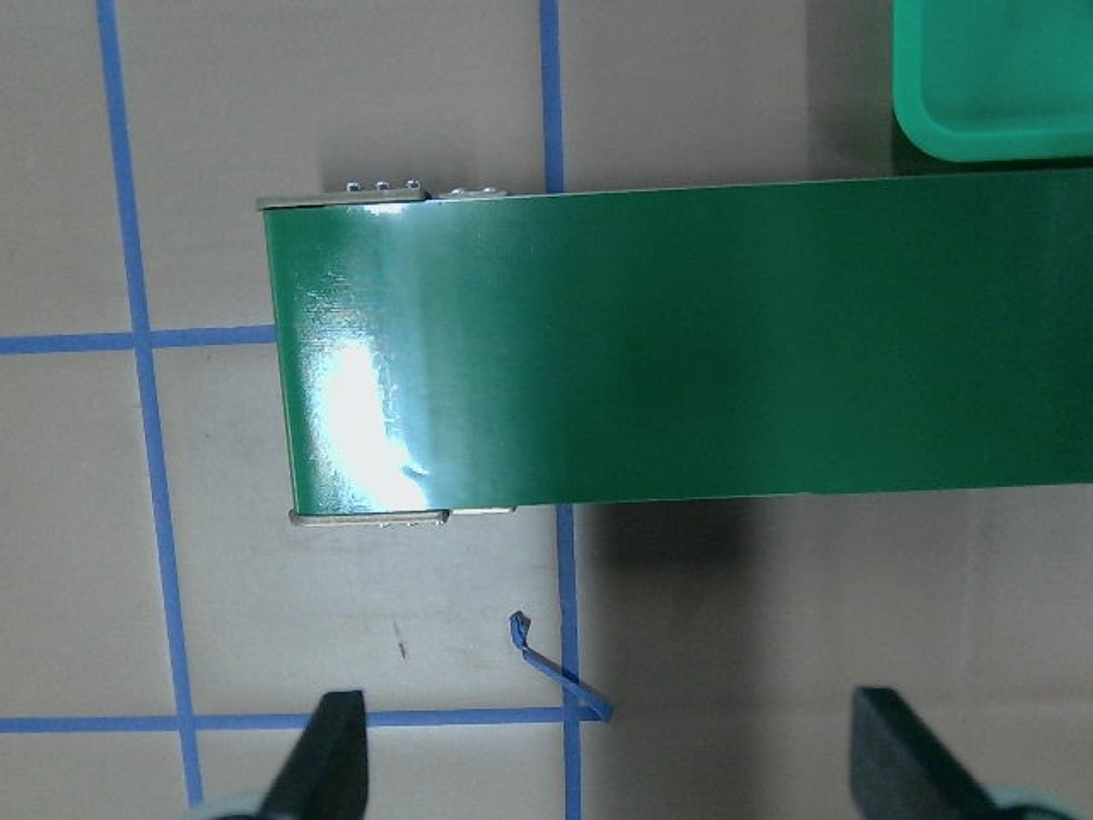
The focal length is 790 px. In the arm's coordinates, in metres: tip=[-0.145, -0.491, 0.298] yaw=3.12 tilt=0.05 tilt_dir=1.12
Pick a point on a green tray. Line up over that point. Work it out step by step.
Green tray: pixel (993, 76)
Where the gripper would land: (586, 458)
Gap right in the image ≈ 0.221 m
Gap up in the image ≈ 0.193 m
Image right, in the arm's axes = (cos(yaw), sin(yaw)) = (cos(3.12), sin(3.12)) = (-1.000, 0.022)
Image up, in the arm's axes = (-sin(yaw), cos(yaw)) = (-0.022, -1.000)
Move = gap right * image right + gap up * image up = 0.221 * (-1.000, 0.022) + 0.193 * (-0.022, -1.000) = (-0.225, -0.188) m
Goal = tip + move = (-0.145, -0.491) + (-0.225, -0.188) = (-0.370, -0.679) m
Length of the move = sqrt((-0.225)^2 + (-0.188)^2) = 0.293 m
Already lined up (within 0.02 m)? 0.293 >= 0.02, so no
